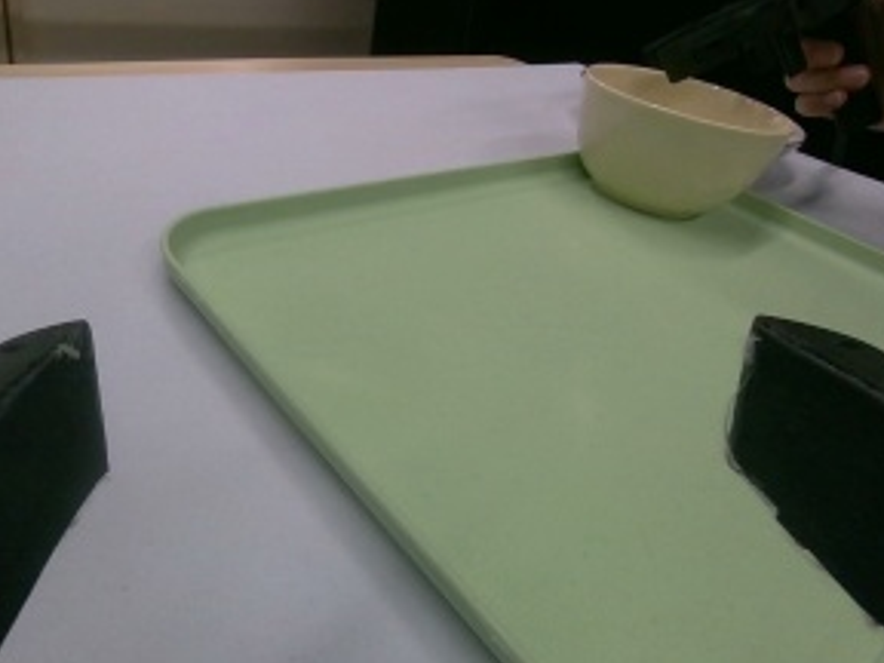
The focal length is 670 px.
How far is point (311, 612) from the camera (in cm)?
15.6
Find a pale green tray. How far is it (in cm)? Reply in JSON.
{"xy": [483, 323], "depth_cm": 26.5}
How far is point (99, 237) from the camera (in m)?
0.274
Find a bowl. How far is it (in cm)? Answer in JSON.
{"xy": [682, 139], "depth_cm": 34.4}
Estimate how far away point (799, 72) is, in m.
0.391
